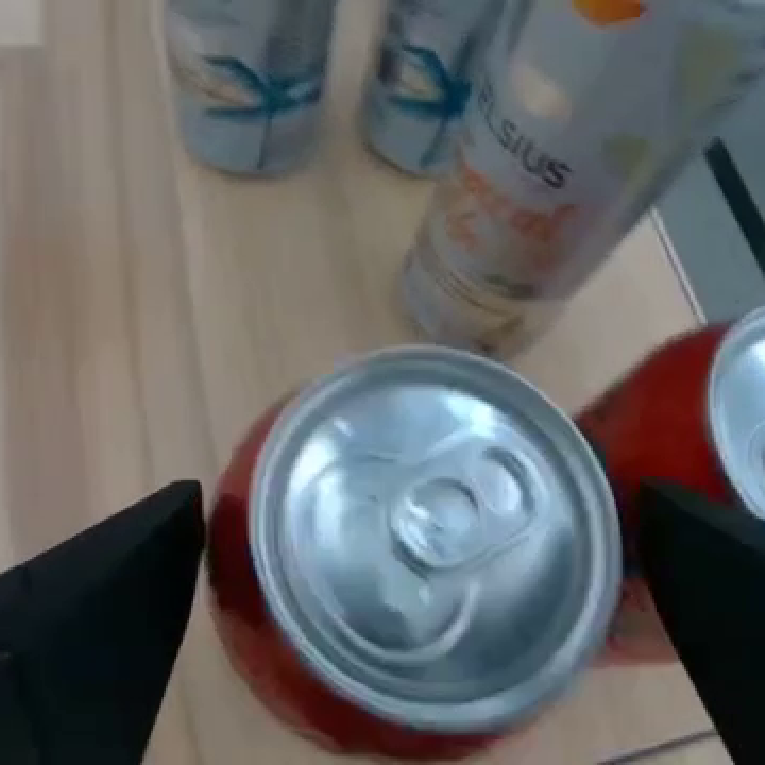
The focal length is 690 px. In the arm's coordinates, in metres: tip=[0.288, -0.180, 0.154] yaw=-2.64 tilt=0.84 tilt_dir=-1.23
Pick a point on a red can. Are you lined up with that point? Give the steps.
Red can: pixel (419, 540)
Going straight down, the gripper lands at: (429, 504)
Offset right in the image ~ -0.005 m
Offset up in the image ~ -0.010 m
Image right, in the arm's axes = (cos(yaw), sin(yaw)) = (cos(-2.64), sin(-2.64)) = (-0.877, -0.481)
Image up, in the arm's axes = (-sin(yaw), cos(yaw)) = (0.481, -0.877)
Move = offset right * image right + offset up * image up = -0.005 * (-0.877, -0.481) + (-0.010) * (0.481, -0.877) = (0.000, 0.011) m
New position = tip + move = (0.288, -0.180) + (0.000, 0.011) = (0.288, -0.169) m
Length of the move = sqrt(0.000**2 + 0.011**2) = 0.011 m
Lined up (within 0.02 m)? 0.011 < 0.02, so yes
